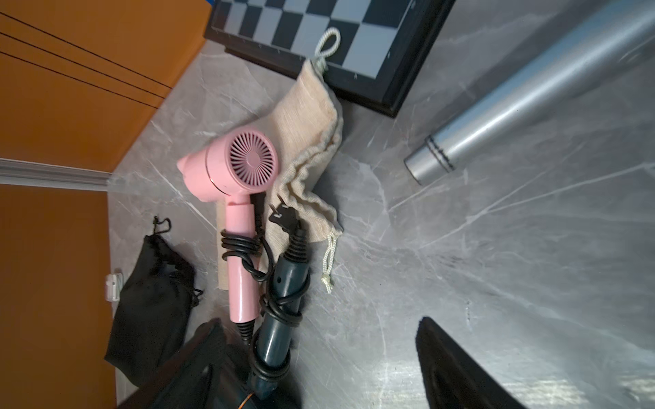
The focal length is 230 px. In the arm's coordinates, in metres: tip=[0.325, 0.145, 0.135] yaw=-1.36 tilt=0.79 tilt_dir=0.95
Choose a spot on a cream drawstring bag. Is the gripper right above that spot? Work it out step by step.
Cream drawstring bag: at (303, 125)
Spot straight below the gripper: (403, 274)
Error right in the image ≈ -0.093 m
Error up in the image ≈ 0.135 m
Image right, in the arm's axes = (cos(yaw), sin(yaw)) = (cos(-1.36), sin(-1.36)) = (0.209, -0.978)
Image up, in the arm's axes = (-sin(yaw), cos(yaw)) = (0.978, 0.209)
Move = error right × image right + error up × image up = -0.093 × (0.209, -0.978) + 0.135 × (0.978, 0.209) = (0.113, 0.119) m
Goal = tip + move = (0.325, 0.145) + (0.113, 0.119) = (0.438, 0.264) m
Length of the move = √(0.113² + 0.119²) = 0.164 m
Lined up (within 0.02 m)? 0.164 ≥ 0.02, so no
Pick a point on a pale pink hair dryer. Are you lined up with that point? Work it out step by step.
Pale pink hair dryer: at (230, 171)
Spot straight below the gripper: (403, 274)
Error right in the image ≈ -0.144 m
Error up in the image ≈ 0.087 m
Image right, in the arm's axes = (cos(yaw), sin(yaw)) = (cos(-1.36), sin(-1.36)) = (0.209, -0.978)
Image up, in the arm's axes = (-sin(yaw), cos(yaw)) = (0.978, 0.209)
Move = error right × image right + error up × image up = -0.144 × (0.209, -0.978) + 0.087 × (0.978, 0.209) = (0.055, 0.159) m
Goal = tip + move = (0.325, 0.145) + (0.055, 0.159) = (0.380, 0.304) m
Length of the move = √(0.055² + 0.159²) = 0.168 m
Lined up (within 0.02 m)? 0.168 ≥ 0.02, so no
